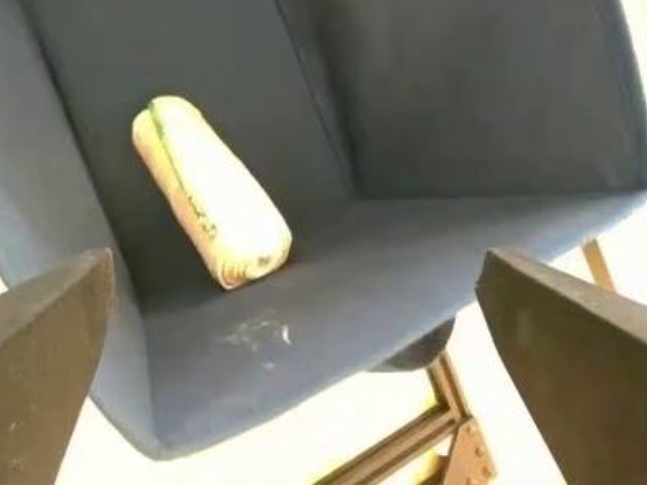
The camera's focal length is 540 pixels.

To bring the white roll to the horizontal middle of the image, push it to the right.
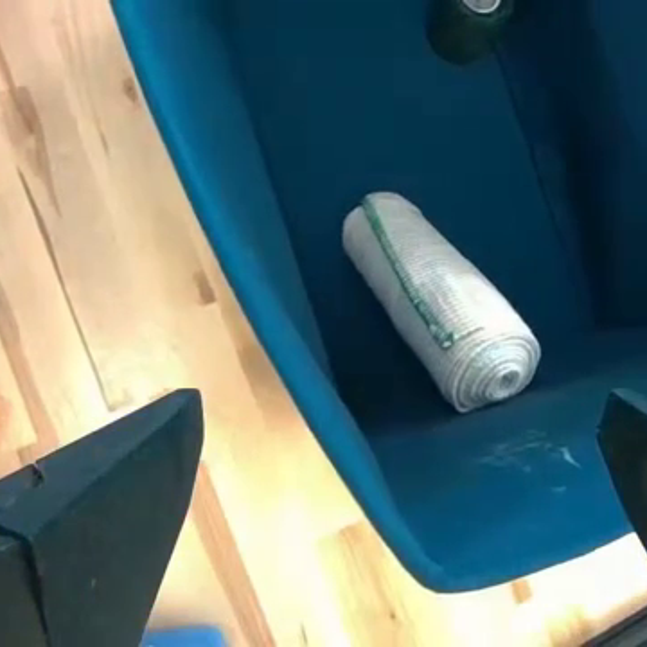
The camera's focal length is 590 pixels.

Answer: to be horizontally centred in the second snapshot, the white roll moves left.
